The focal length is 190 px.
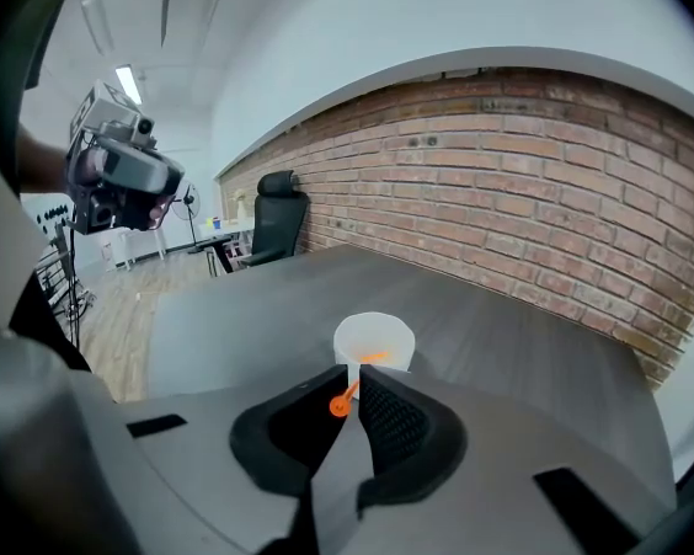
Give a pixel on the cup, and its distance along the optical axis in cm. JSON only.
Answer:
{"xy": [374, 334], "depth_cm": 25.6}

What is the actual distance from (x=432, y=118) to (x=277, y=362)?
785 mm

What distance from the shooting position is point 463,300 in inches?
17.35

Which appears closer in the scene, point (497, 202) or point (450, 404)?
point (450, 404)

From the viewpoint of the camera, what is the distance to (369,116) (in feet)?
2.029

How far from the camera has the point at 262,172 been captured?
1.533 m

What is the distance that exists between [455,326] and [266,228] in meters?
1.292

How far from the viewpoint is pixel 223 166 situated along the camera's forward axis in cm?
216.7

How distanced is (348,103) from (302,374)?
1.021 metres

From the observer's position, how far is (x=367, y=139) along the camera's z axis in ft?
2.187

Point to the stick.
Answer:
(356, 388)

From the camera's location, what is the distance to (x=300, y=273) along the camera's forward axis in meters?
0.597

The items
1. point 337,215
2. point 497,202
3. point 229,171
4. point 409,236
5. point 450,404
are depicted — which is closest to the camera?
point 450,404

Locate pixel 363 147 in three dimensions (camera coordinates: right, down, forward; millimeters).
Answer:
(65, -557, 694)

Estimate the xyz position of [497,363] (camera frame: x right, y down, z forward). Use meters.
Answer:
(0.264, 0.155, 0.254)

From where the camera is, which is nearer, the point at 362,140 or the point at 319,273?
the point at 319,273

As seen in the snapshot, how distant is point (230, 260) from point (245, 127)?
3.980 ft

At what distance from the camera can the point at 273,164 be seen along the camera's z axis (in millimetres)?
1323

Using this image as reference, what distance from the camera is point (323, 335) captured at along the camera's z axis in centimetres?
34.3
